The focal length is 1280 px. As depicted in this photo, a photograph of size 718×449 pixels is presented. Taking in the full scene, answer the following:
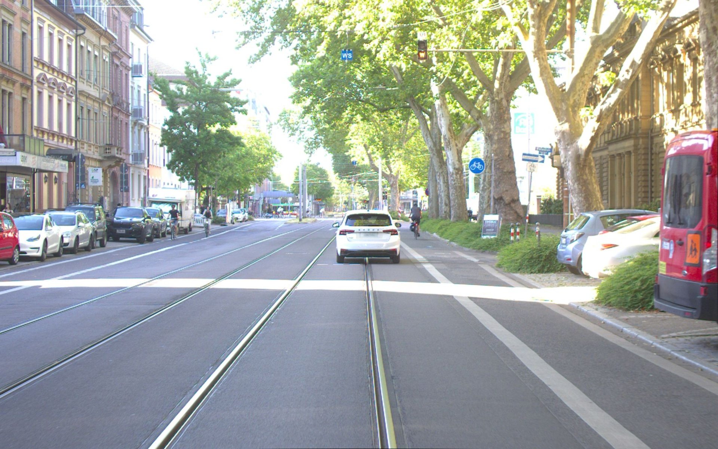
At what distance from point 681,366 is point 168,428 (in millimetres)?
6746

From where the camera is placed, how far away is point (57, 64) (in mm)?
68632

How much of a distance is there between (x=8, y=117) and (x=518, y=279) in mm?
36822

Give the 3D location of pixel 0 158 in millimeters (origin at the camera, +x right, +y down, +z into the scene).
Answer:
(-15495, -2684, 55820)

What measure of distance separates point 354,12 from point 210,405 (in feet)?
136

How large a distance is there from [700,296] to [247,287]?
11.1 metres

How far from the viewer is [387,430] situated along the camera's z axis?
28.8 ft

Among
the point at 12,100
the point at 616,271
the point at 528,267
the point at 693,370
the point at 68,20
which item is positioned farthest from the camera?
the point at 68,20

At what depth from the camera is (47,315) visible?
59.0ft

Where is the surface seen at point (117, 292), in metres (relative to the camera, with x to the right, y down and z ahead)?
(-4.23, 1.28, 22.71)

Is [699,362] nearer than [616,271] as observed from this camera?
Yes

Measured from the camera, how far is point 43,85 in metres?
65.1

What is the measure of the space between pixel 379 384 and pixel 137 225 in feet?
165

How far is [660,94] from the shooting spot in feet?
225

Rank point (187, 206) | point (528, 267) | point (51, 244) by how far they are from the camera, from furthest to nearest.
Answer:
1. point (187, 206)
2. point (51, 244)
3. point (528, 267)

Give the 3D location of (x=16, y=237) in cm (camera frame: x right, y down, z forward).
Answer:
(-943, 47, 3554)

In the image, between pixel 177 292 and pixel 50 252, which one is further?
pixel 50 252

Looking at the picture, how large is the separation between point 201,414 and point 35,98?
5783 cm

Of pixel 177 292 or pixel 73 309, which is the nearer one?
pixel 73 309

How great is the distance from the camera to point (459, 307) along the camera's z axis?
19.9 meters

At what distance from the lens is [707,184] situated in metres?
14.5

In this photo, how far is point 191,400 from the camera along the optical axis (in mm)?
10177

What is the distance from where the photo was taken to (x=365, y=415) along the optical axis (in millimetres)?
9283
